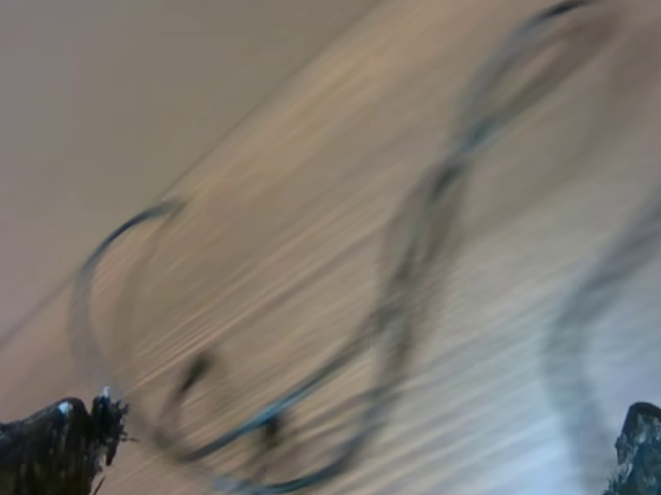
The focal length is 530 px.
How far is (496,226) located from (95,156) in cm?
32.6

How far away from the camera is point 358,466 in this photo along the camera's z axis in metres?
0.27

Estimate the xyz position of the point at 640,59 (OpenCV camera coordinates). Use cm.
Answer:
(15.0, -9.1, 24.1)

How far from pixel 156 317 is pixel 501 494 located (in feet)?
0.98

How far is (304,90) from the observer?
40.0cm

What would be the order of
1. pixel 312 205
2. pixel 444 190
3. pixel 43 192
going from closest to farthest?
pixel 444 190 → pixel 312 205 → pixel 43 192

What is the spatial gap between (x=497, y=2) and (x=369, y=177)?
131 mm

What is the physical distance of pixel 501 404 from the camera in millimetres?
235

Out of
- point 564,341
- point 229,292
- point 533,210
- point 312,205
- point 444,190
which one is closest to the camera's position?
point 564,341

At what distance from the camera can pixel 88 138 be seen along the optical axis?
418mm

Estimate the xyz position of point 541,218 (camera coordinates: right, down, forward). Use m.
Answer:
(0.103, -0.014, 0.249)

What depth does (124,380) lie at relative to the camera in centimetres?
43.1

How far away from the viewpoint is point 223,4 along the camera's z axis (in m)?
0.35

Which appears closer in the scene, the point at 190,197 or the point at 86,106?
the point at 86,106

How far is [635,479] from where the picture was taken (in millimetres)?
88

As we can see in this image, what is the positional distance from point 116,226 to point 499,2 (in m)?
0.38

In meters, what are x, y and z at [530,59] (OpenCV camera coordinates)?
(0.111, -0.104, 0.281)

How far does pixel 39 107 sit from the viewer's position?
0.39 meters

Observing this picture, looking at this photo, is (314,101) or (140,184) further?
(140,184)

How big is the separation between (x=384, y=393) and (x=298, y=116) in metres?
0.22

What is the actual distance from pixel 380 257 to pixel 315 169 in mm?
92

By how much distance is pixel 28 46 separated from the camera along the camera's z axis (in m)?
0.35

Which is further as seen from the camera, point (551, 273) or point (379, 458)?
point (379, 458)
